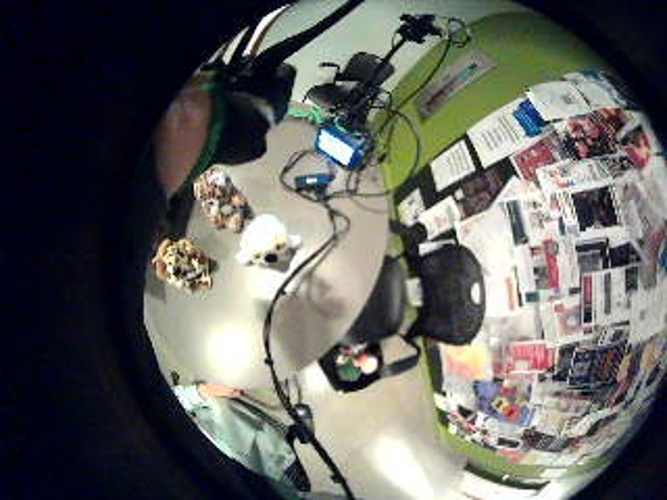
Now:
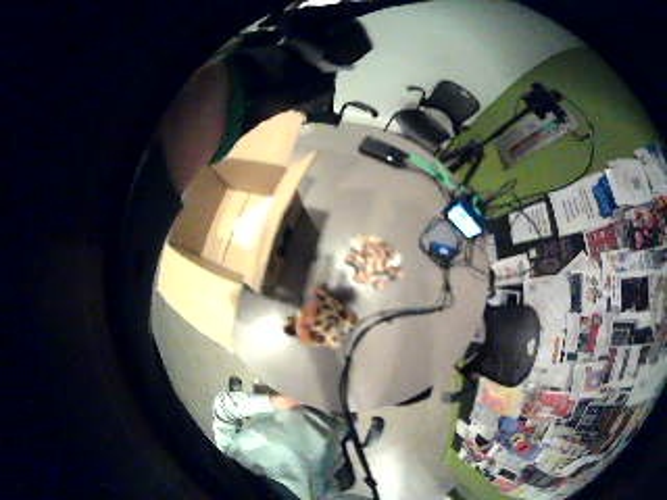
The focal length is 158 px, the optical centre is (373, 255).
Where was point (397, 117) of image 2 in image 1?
[310, 94]
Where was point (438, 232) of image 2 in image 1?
[305, 164]
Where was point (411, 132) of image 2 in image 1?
[322, 104]
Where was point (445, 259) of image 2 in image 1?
[317, 190]
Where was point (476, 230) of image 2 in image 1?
[348, 150]
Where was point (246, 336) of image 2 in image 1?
out of view
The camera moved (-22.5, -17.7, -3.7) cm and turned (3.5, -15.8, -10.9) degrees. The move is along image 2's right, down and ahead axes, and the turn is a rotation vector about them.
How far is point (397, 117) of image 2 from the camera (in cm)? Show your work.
In image 1: (310, 94)
Lens distortion: too large to triangulate
Depth by eye ~ 106.1 cm
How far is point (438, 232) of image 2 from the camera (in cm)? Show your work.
In image 1: (305, 164)
Lens distortion: too large to triangulate
Depth by eye ~ 47.7 cm
